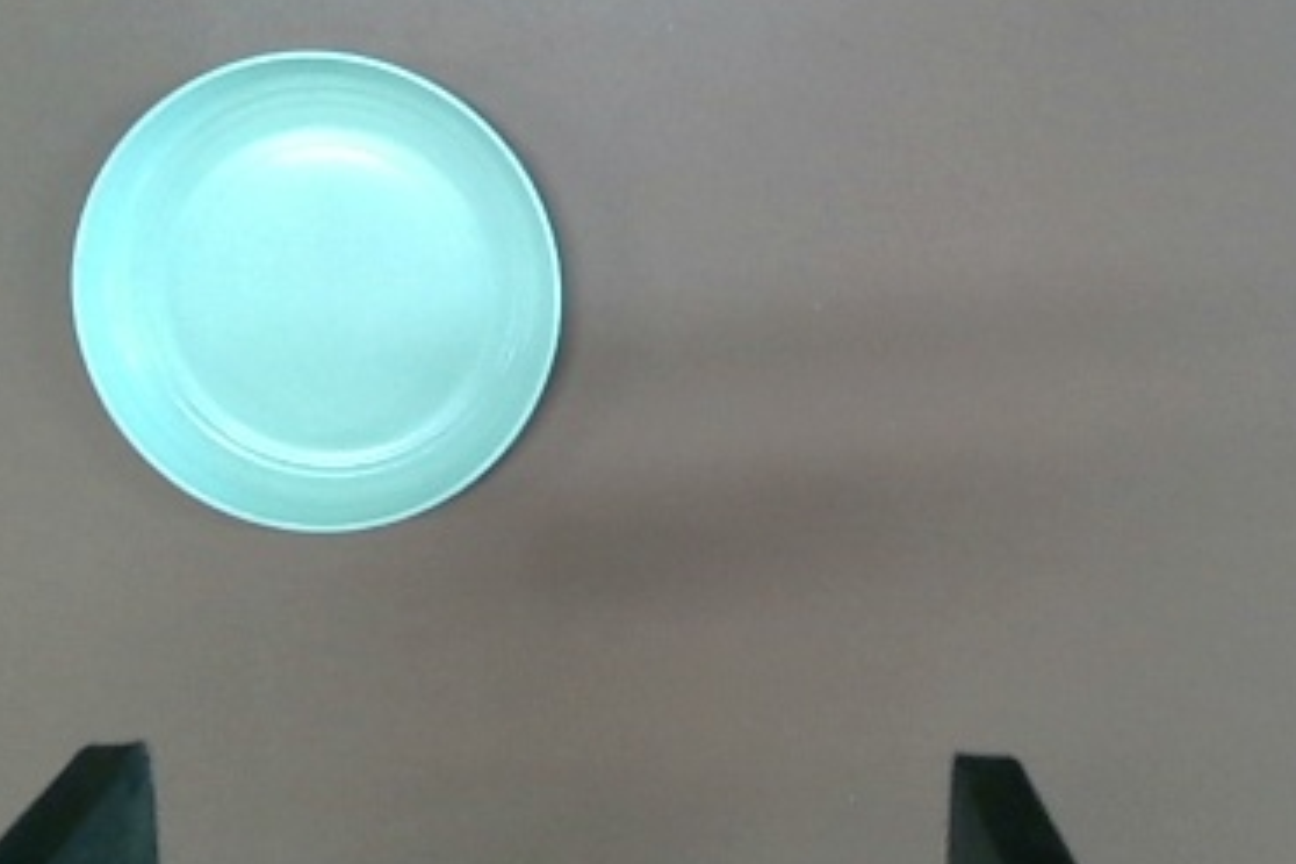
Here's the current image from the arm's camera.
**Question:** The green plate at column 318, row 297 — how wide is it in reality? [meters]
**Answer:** 0.199 meters.

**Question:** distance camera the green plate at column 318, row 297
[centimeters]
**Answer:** 56.8 centimeters.

